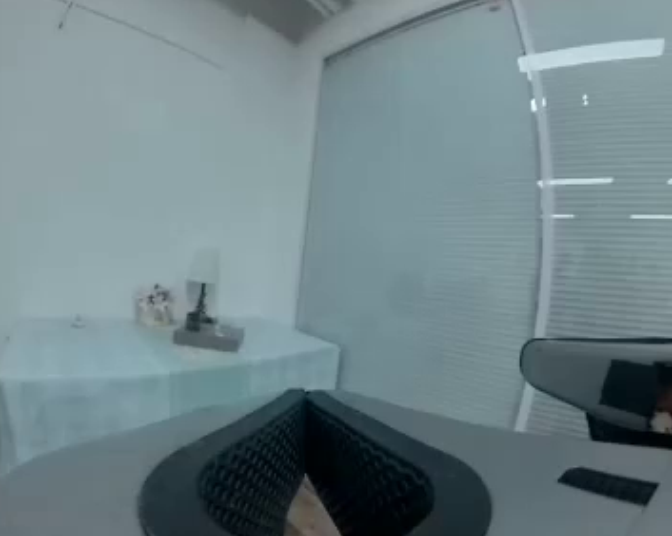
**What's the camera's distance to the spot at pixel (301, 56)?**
161.5cm.

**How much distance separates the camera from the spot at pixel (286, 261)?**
154.9cm.

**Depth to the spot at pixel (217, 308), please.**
143.7cm.

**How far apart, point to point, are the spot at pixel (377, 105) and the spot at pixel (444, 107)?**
34.2cm.

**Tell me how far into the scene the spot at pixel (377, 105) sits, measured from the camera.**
128.8cm.

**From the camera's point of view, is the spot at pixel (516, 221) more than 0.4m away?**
Yes.

